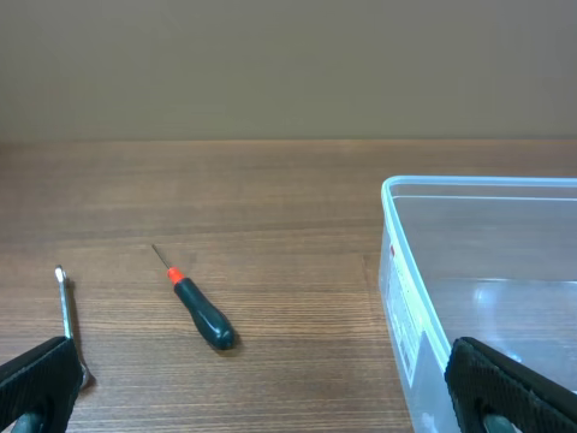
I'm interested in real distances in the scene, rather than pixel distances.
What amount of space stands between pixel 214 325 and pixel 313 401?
3.46 inches

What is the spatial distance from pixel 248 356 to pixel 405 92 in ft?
1.525

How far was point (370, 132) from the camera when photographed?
0.624 metres

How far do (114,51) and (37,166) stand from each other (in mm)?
198

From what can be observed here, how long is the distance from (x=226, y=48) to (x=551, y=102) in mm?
490

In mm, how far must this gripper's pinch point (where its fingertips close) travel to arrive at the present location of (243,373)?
196

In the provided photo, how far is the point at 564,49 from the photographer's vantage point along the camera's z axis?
1.848 feet

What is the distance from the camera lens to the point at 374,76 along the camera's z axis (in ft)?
1.886

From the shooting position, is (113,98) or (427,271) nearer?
(427,271)

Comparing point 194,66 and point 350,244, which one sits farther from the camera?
point 194,66

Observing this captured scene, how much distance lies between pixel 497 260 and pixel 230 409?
0.251 m

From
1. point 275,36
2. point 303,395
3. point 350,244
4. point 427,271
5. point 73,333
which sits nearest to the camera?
point 303,395

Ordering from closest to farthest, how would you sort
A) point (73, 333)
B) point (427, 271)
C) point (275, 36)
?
point (73, 333)
point (427, 271)
point (275, 36)

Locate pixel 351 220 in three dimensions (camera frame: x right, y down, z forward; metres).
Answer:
(0.069, 0.005, 0.434)

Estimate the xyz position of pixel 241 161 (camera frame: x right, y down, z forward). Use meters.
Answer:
(-0.068, -0.077, 0.550)

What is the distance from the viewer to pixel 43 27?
0.518 m

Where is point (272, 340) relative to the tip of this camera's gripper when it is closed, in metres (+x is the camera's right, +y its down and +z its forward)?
(-0.006, 0.061, 0.203)

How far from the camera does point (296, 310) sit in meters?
0.325

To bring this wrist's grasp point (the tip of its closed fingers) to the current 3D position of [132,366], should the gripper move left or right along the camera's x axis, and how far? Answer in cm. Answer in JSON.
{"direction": "left", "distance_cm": 10.6}

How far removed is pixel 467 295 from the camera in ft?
1.120

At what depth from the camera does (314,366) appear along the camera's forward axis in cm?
28.1

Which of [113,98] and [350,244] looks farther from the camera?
[113,98]

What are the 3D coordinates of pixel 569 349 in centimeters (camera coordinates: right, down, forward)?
(20.8, 9.9, 29.9)

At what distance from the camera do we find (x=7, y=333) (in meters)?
0.294

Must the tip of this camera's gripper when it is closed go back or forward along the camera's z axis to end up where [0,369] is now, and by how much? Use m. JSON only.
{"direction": "back", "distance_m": 0.025}

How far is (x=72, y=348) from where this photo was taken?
90 mm

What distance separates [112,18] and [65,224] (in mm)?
296
